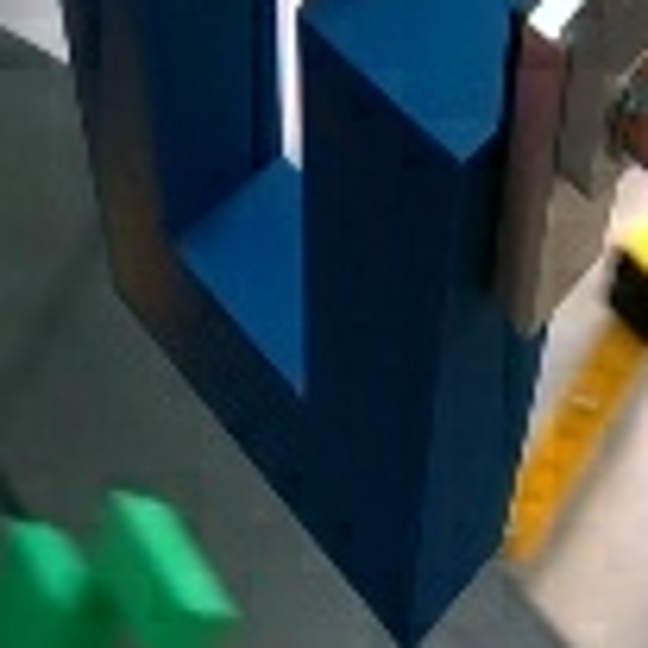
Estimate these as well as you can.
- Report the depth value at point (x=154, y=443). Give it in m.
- Maybe 0.61 m.
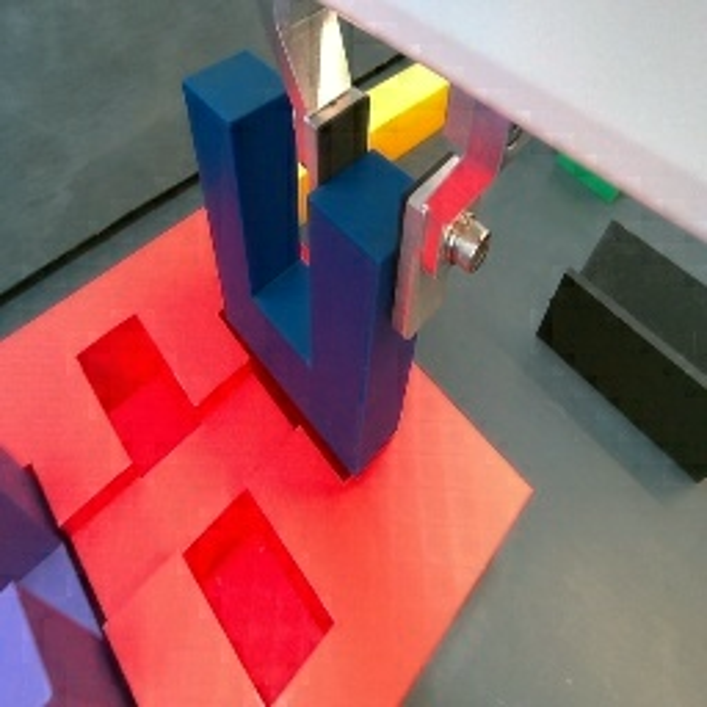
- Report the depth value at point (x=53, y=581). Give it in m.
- Maybe 0.18 m.
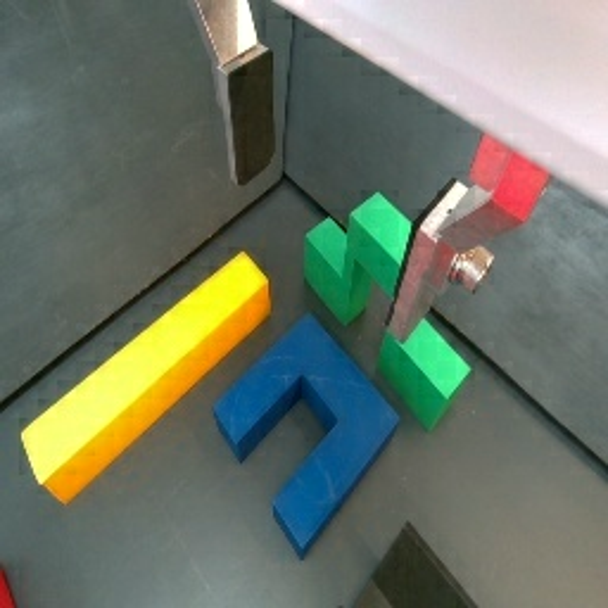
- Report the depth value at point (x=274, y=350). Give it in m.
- Maybe 0.30 m.
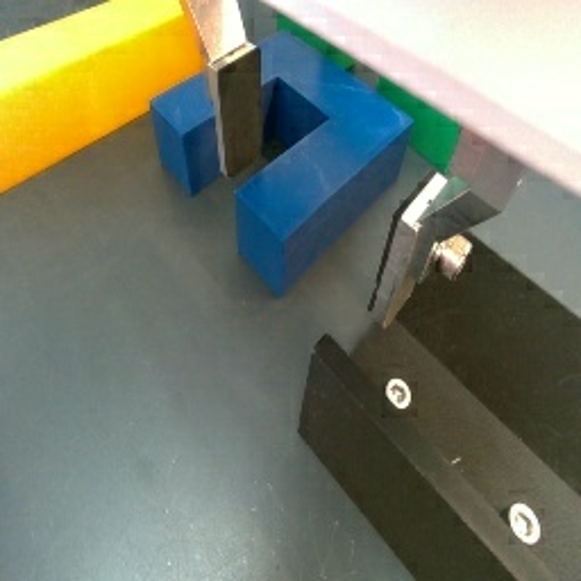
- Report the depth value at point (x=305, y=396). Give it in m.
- Maybe 0.12 m.
